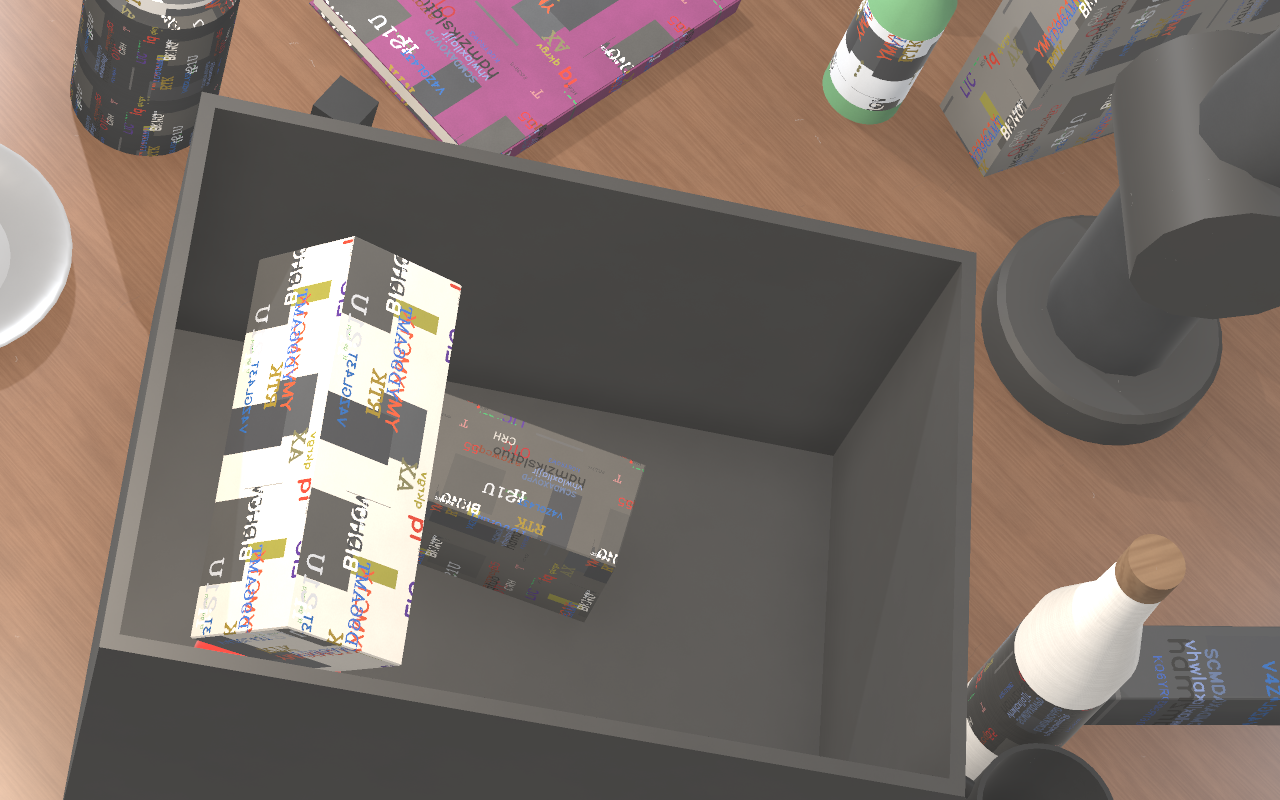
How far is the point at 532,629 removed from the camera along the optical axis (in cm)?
158.8

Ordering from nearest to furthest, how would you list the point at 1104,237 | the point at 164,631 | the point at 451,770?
the point at 451,770
the point at 164,631
the point at 1104,237

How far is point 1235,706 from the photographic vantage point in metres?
1.646

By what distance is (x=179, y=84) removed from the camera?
1609mm

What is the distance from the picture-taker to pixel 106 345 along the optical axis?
5.278 ft

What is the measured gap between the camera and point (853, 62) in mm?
1774

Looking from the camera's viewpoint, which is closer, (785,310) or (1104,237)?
(785,310)

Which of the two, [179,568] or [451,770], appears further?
[179,568]

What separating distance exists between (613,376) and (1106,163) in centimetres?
39.8

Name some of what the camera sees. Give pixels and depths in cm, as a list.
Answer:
- box (328,459): 139.5 cm

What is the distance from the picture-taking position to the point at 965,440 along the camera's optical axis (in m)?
1.453

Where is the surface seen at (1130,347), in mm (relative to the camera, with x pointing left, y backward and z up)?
(-283, -1698, 30)

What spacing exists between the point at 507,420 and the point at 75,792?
0.300 metres

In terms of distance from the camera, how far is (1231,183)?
155.1cm

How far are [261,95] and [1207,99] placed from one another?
54.1 centimetres

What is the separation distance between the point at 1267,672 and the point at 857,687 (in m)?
0.259

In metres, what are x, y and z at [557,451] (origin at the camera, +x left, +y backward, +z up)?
(0.044, -1.561, -0.027)

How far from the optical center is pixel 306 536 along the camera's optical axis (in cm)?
137.9
